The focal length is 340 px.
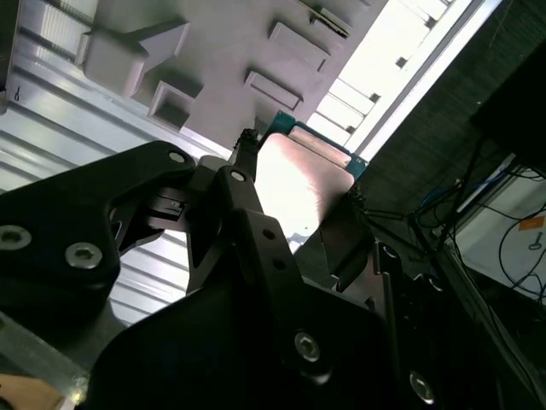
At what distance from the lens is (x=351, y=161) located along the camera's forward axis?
13.9 cm

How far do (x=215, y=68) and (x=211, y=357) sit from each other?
0.306 meters

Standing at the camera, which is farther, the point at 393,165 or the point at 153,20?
the point at 393,165

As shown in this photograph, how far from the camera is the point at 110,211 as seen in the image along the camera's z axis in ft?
0.252

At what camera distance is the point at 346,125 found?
35.7 cm

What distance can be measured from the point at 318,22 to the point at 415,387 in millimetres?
281

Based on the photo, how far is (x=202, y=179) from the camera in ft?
0.355

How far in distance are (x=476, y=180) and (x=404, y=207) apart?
282 mm

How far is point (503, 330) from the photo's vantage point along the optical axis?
3.381 ft

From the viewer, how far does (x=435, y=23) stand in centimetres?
30.3

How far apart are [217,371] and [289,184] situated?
0.093m

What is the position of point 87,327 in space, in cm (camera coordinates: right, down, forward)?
(-3.4, 2.3, 6.2)

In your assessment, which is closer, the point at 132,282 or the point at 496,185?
the point at 132,282

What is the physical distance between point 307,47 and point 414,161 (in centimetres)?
112.8

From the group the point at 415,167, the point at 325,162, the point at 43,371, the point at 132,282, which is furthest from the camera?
the point at 415,167

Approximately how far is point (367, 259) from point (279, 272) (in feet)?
0.176

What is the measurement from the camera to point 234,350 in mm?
65

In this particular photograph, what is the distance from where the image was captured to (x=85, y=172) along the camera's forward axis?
8.2cm

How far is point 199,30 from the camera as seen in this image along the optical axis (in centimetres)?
30.3

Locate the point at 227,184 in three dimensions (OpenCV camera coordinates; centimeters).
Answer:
(-1.3, -0.6, 10.1)

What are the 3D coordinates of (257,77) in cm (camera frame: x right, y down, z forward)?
(-1.3, -11.7, 31.4)

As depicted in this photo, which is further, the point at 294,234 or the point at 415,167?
the point at 415,167

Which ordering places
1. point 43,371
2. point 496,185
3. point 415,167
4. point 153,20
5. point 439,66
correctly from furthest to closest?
1. point 415,167
2. point 496,185
3. point 439,66
4. point 153,20
5. point 43,371
